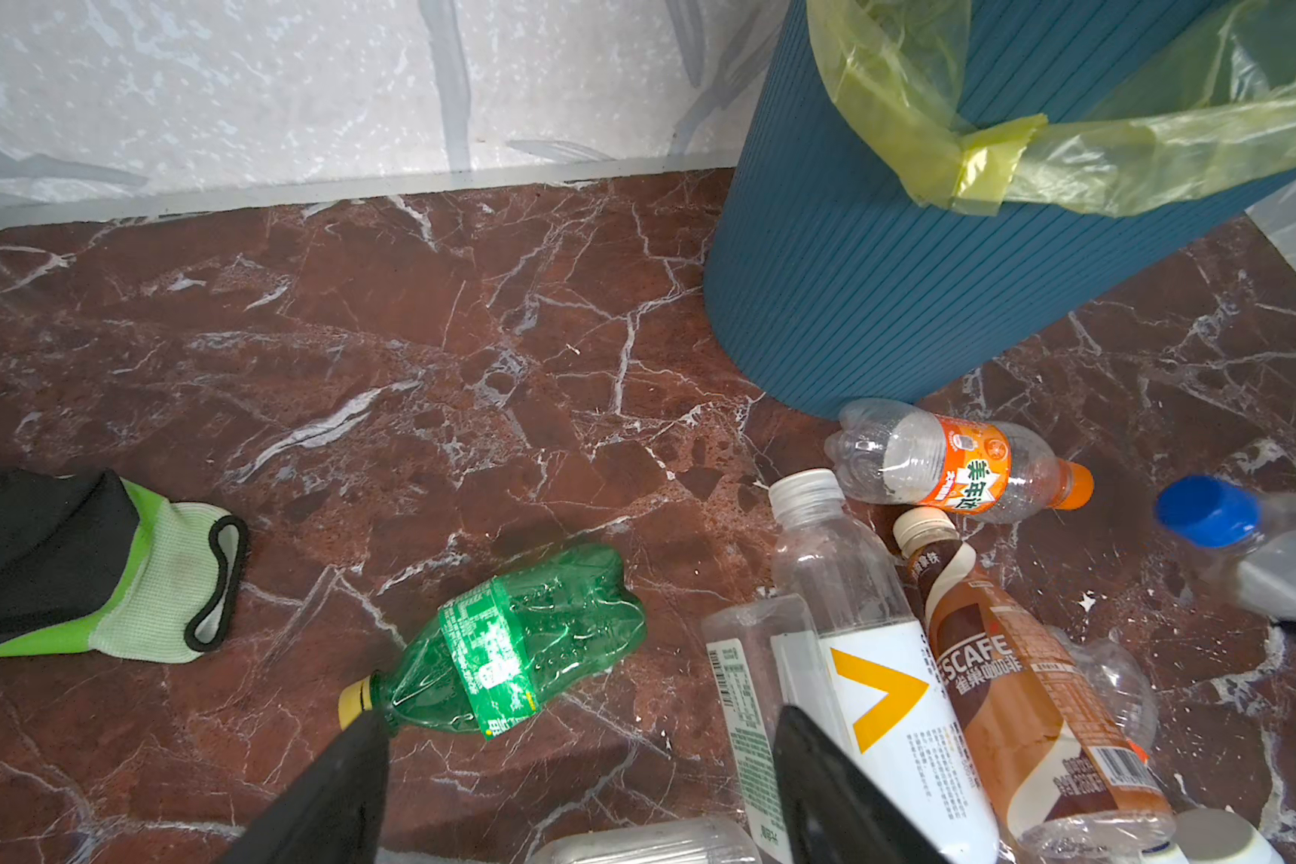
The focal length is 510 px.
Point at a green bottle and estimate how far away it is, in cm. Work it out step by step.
Location: (545, 623)
Endpoints: (457, 597), (524, 719)
Size in pixels = √((524 − 457)² + (719 − 597)²) = 139 px
Physical size ≈ 6.8 cm
Depth = focal length × physical size / size in pixels = 510 × 6.8 / 139 = 24.9 cm
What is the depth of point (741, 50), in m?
0.420
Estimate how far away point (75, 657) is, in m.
0.272
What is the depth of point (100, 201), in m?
0.398
